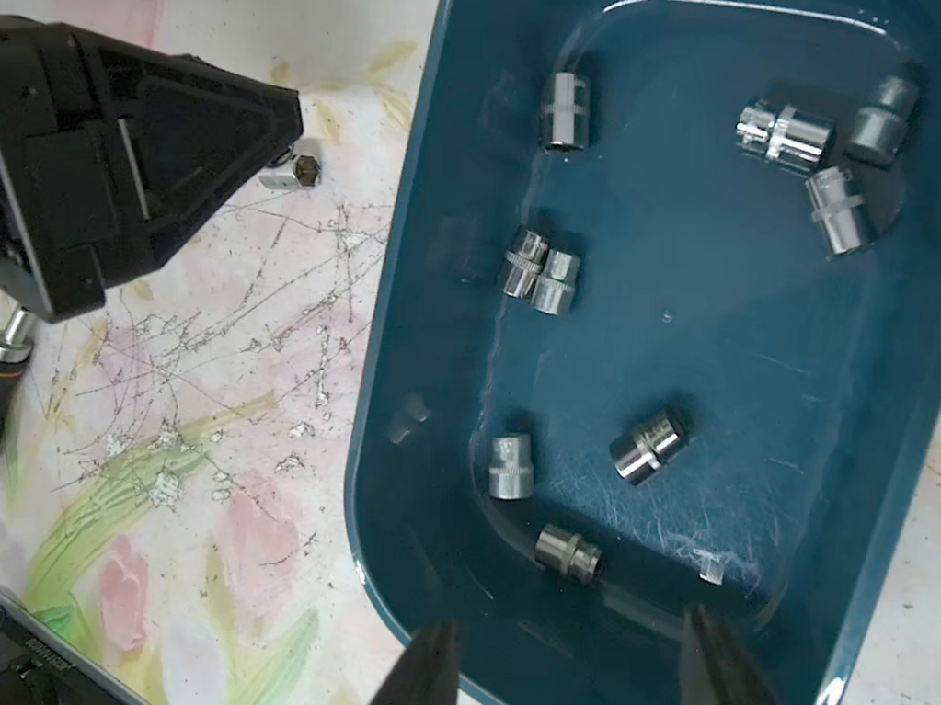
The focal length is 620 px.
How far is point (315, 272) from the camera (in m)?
0.314
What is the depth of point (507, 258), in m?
0.249
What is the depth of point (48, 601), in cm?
42.2
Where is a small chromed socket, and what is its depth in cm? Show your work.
Pixel: (568, 552)
Endpoints: (537, 541), (600, 567)
Span in the image = sqrt((600 - 537)**2 + (567 - 541)**2) = 68 px
Physical span ~ 2.6 cm
Depth = focal length * physical span / span in the image = 620 * 2.6 / 68 = 23.7 cm
